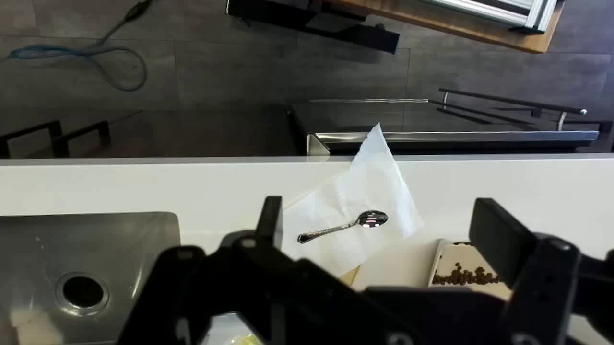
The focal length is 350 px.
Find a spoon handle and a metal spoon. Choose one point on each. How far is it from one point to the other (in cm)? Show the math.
Spoon handle: at (308, 236), depth ≈ 65.1 cm
Metal spoon: at (371, 218), depth ≈ 65.3 cm
Offset in the image plane ≈ 12.3 cm
Depth offset = 65.3 − 65.1 = 0.2 cm
Straight-line distance = √(offset in the image plane² + depth offset²) = √(12.3² + 0.2²) = 12.3 cm
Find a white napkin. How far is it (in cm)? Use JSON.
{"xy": [370, 188], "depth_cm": 63.5}
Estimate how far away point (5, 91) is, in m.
1.335
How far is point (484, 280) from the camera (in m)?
0.718
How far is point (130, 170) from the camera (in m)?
0.585
